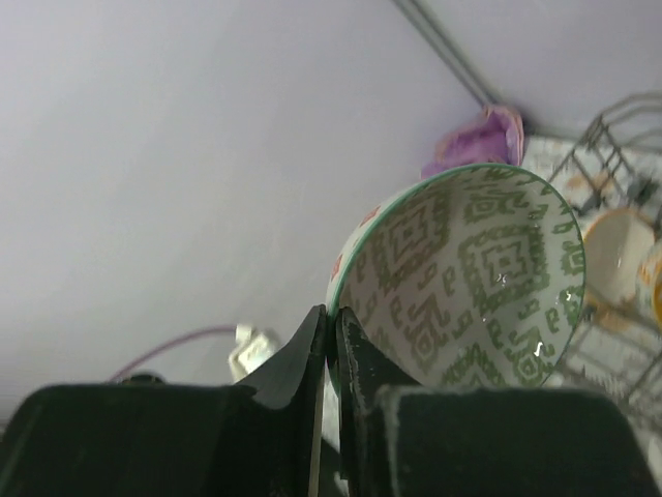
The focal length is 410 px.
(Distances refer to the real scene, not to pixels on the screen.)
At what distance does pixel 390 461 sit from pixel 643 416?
0.540 m

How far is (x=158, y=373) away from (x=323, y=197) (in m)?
0.476

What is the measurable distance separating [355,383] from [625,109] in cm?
70.5

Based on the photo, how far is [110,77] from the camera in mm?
599

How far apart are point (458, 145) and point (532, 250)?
657 mm

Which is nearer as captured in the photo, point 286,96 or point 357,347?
point 357,347

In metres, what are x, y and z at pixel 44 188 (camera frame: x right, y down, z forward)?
(-0.455, -0.101, 0.627)

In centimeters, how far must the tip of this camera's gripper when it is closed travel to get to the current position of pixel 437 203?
6.3

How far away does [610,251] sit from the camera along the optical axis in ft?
1.485

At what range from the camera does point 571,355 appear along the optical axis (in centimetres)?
51.5

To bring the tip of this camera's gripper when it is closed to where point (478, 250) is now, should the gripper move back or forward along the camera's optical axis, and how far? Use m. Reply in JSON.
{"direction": "forward", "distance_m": 0.042}

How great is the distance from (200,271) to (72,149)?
0.925 feet

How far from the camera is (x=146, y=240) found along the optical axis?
2.301 ft

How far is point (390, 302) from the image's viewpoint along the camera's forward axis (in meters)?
0.180

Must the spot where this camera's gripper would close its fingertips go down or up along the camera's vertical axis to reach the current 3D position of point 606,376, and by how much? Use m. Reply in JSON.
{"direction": "down", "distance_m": 0.127}

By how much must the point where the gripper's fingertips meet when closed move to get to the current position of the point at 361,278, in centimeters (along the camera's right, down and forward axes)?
(1.1, -0.9, 1.3)

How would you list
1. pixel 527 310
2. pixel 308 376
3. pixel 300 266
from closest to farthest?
pixel 308 376 → pixel 527 310 → pixel 300 266

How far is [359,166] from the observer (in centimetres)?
78.0

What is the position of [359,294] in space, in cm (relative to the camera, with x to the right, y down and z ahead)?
(1.0, 1.7, 16.3)

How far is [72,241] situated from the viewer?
66.6 centimetres

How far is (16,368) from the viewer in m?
0.708

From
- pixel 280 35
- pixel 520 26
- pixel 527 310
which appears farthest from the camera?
pixel 280 35

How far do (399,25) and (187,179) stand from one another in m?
0.458

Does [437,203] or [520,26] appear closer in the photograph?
[437,203]

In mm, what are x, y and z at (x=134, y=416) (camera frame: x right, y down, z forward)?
(-16, 13, 32)

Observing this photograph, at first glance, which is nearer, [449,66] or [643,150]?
[643,150]

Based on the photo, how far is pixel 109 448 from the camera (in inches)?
1.19
